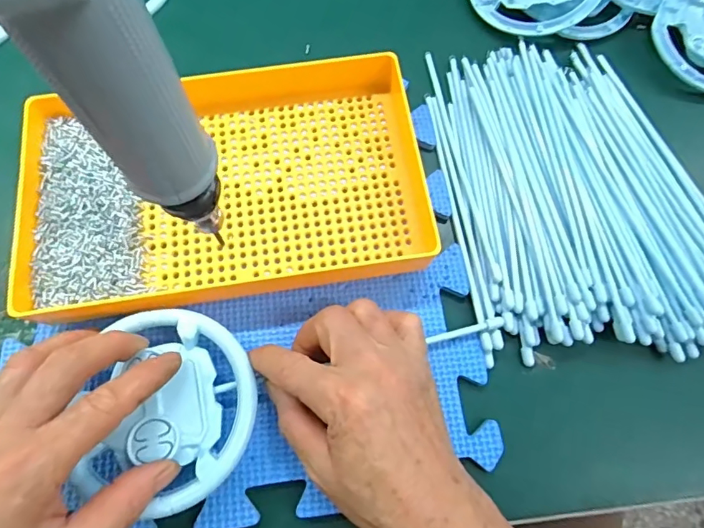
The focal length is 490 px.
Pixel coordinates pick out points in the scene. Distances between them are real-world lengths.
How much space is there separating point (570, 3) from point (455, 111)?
126 mm

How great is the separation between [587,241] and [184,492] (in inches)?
10.84

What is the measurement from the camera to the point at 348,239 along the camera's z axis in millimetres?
316

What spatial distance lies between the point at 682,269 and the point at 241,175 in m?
0.29

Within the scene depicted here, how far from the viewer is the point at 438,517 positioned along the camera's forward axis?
0.761 feet

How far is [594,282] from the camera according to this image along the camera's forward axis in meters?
0.31

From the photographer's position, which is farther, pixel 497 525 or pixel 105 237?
pixel 105 237

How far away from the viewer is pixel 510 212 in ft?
1.09

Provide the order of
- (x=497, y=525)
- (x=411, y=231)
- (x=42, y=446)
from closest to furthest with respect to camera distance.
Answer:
(x=42, y=446)
(x=497, y=525)
(x=411, y=231)

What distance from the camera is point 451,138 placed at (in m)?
0.36

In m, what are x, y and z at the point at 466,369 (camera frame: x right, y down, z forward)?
(0.069, 0.063, 0.301)

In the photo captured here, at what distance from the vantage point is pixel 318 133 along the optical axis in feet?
1.12

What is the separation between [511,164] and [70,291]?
294mm

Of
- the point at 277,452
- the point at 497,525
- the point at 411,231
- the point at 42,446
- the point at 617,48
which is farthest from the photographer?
the point at 617,48

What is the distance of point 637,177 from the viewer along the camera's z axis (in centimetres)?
34.0

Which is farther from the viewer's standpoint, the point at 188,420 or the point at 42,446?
the point at 188,420

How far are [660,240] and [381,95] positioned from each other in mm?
212

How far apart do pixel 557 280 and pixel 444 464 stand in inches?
5.28

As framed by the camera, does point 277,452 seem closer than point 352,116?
Yes

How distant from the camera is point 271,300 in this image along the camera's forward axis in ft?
1.03

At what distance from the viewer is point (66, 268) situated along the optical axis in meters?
0.29

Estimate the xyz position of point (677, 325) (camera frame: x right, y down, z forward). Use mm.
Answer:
(199, 37, 303)

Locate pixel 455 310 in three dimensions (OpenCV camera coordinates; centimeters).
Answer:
(6.7, 3.0, 32.0)
